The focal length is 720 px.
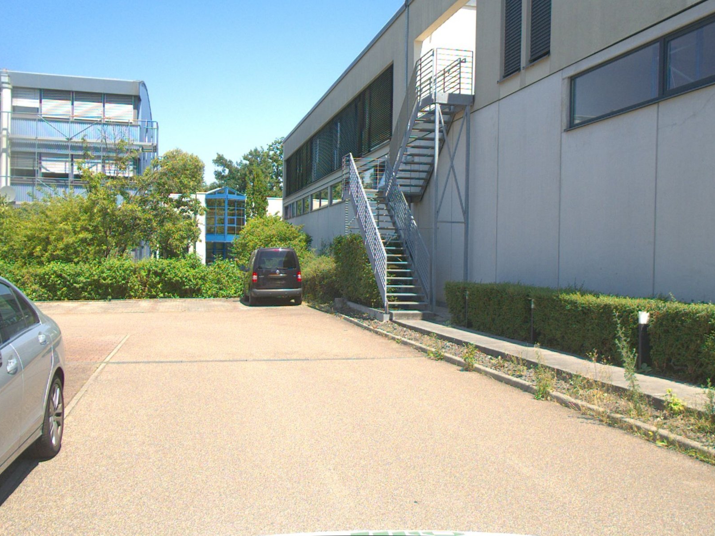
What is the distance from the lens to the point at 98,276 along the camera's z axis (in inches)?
1029

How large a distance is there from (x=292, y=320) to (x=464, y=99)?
22.7 feet

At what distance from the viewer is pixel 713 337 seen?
808 centimetres

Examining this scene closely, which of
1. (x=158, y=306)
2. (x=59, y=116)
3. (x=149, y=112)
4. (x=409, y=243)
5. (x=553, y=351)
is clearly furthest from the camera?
(x=149, y=112)

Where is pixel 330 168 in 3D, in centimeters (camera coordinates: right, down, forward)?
(-138, -481, 3668)

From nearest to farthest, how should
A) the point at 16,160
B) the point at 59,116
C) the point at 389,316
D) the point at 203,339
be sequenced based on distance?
the point at 203,339 < the point at 389,316 < the point at 59,116 < the point at 16,160

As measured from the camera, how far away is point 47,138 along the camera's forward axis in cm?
3667

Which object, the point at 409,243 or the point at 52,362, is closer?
the point at 52,362

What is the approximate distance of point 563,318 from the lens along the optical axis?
1119 centimetres

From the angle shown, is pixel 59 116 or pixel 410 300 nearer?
pixel 410 300

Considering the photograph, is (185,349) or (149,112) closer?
(185,349)

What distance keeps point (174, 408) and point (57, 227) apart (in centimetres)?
2132

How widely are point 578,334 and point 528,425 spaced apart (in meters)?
4.06

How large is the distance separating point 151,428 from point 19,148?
33861mm

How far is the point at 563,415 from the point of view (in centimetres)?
748

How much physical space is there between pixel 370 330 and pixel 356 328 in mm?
604

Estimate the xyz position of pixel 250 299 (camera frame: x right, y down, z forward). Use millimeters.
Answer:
(-3488, 989, 23732)

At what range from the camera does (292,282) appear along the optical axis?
23.8 meters

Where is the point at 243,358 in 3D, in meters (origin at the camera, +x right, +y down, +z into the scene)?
(-1.85, 1.40, 11.79)

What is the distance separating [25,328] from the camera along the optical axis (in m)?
5.24

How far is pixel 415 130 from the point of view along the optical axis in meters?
22.4

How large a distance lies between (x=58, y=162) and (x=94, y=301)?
543 inches

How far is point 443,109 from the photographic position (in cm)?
1991
